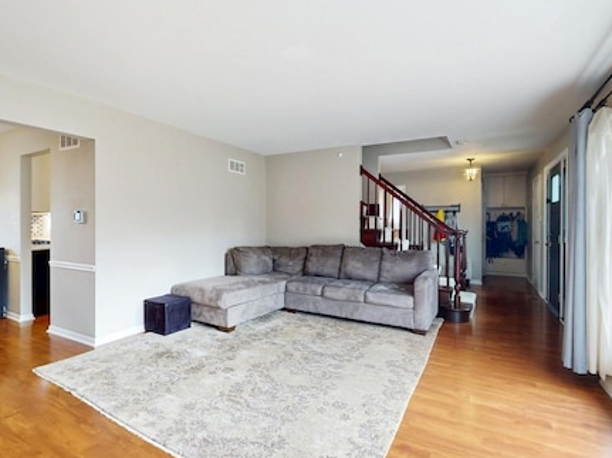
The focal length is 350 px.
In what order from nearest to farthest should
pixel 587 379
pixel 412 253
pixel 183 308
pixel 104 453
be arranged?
pixel 104 453
pixel 587 379
pixel 183 308
pixel 412 253

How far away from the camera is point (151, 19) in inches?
80.4

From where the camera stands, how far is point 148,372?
9.72 ft

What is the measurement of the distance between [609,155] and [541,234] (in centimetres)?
421

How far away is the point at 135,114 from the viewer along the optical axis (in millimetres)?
3917

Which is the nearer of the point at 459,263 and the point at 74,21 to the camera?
the point at 74,21

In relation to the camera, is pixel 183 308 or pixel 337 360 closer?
pixel 337 360

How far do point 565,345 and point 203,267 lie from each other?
420 centimetres

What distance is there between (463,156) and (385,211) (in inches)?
85.2

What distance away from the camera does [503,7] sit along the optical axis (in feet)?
6.91

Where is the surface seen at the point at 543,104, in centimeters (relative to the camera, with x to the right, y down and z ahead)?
(244, -131, 391)

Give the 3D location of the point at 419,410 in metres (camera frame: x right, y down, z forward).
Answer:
(0.77, 1.26, 2.57)

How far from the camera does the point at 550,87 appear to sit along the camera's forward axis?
3414 millimetres

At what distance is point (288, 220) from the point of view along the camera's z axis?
639 centimetres

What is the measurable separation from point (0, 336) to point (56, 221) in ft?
4.63

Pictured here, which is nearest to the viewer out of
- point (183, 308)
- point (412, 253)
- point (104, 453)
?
point (104, 453)

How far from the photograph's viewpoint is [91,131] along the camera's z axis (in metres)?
3.47

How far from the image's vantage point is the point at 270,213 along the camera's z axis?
6.56 meters

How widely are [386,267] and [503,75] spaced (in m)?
2.82

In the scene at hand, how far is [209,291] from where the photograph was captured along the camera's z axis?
422cm

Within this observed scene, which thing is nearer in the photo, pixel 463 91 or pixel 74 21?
pixel 74 21

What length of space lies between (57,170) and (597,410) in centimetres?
546

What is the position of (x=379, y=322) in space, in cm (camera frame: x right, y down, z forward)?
(89, 116, 453)
